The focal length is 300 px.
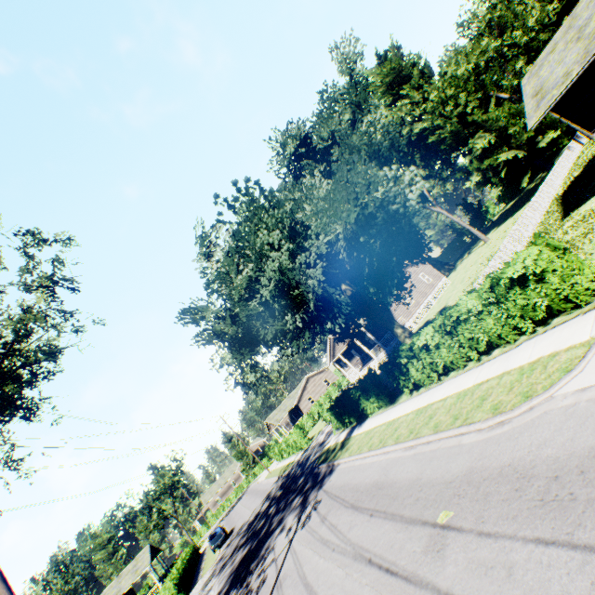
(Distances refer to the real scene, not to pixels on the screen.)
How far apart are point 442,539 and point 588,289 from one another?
803cm

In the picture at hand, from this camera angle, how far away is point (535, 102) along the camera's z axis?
1369 centimetres

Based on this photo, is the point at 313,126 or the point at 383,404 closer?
the point at 383,404

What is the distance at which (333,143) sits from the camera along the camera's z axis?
50062 mm

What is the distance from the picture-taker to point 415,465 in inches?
373

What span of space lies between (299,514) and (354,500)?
21.6 feet

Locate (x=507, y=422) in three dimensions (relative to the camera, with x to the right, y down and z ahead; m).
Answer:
(5.05, 3.01, 7.17)

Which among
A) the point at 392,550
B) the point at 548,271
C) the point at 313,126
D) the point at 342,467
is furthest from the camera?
the point at 313,126

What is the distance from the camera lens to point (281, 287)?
12555 mm

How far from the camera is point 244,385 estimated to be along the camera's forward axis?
15.7 metres

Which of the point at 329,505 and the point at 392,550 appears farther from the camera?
the point at 329,505

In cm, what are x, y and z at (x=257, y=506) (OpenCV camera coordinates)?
(-441, 2274, 3241)

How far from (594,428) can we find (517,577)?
8.97 feet

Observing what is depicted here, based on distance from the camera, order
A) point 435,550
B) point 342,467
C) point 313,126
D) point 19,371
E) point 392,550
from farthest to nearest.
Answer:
point 313,126, point 19,371, point 342,467, point 392,550, point 435,550

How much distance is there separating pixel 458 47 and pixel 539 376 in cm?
10349

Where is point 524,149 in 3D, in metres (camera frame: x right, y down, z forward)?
(23.61, -15.40, 30.91)

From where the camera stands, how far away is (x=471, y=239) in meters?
63.7

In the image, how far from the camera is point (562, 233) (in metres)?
14.6

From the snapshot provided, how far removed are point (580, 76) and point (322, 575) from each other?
68.3ft

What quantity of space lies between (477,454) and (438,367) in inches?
242

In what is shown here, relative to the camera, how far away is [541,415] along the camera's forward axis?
6367mm

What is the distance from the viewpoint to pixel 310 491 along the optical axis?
1789 centimetres

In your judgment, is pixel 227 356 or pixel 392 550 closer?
pixel 392 550
